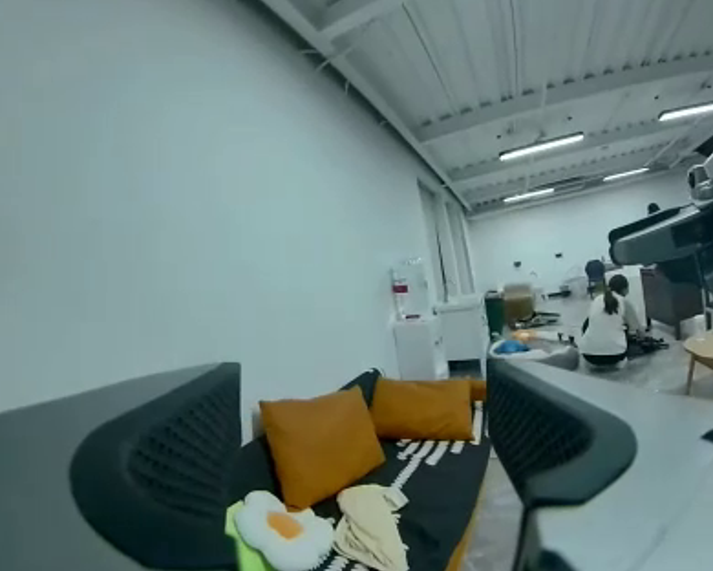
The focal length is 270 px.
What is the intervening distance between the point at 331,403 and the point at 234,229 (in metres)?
0.857

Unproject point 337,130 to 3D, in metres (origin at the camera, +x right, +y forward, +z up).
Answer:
(-0.151, 1.800, 1.121)

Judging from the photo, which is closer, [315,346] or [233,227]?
[233,227]

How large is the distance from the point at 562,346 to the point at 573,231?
3207mm

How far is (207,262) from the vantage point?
3.122ft

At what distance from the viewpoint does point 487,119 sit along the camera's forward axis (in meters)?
2.647

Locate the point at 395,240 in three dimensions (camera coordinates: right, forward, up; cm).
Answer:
(35.4, 243.9, 40.0)

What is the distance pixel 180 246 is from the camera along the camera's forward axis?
861 mm

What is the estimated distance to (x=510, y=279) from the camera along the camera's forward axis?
5.031 meters

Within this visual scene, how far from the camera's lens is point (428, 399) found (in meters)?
1.457

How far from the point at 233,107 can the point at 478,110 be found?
9.491 ft

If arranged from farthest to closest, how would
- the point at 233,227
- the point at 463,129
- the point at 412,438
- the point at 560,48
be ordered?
the point at 463,129, the point at 560,48, the point at 412,438, the point at 233,227

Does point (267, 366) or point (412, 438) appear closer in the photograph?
point (267, 366)

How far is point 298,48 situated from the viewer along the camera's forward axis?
4.872 feet

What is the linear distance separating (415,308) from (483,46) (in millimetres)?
2412

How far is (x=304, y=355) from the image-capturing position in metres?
1.340

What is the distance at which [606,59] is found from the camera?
1631 mm

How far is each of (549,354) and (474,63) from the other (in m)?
3.021

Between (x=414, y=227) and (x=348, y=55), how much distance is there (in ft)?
6.057

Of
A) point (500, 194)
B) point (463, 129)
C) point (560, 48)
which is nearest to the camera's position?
point (560, 48)

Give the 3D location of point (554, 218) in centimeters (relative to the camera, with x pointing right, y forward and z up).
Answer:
(389.0, 453.2, 118.0)

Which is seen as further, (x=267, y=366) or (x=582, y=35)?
(x=582, y=35)

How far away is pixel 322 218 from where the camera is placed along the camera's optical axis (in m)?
1.569
